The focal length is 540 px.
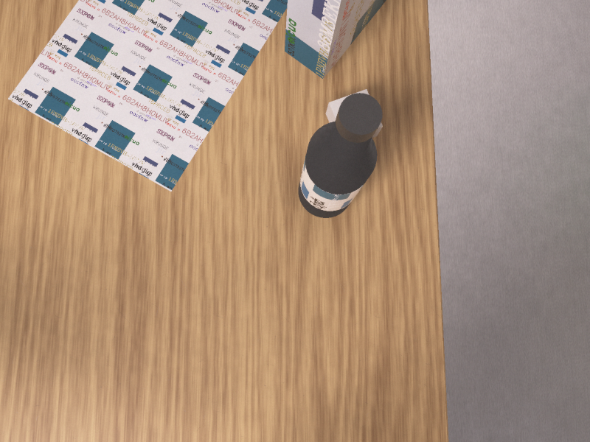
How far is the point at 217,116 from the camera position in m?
0.60

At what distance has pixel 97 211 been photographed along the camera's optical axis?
57.6cm

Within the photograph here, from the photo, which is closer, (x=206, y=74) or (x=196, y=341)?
(x=196, y=341)

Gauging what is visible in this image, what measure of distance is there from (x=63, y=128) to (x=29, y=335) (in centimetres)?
22.4

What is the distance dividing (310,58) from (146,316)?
0.33 metres

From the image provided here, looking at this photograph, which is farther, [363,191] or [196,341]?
[363,191]

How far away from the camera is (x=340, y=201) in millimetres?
504

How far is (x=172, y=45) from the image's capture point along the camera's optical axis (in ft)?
2.01

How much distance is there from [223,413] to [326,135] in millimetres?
307

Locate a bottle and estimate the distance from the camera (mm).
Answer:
(341, 157), 415 mm

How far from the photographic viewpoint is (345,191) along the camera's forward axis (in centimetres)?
46.2

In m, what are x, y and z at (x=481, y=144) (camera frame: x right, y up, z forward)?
(0.466, 0.191, 1.344)

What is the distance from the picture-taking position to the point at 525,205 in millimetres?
1322

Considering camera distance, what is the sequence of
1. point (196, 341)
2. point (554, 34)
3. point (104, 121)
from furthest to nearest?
1. point (554, 34)
2. point (104, 121)
3. point (196, 341)

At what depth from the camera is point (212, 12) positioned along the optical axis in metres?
0.62

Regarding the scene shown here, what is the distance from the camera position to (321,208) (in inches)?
21.26

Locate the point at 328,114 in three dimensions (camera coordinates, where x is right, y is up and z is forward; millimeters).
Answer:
(37, 118, 597)

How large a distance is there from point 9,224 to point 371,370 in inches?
16.22
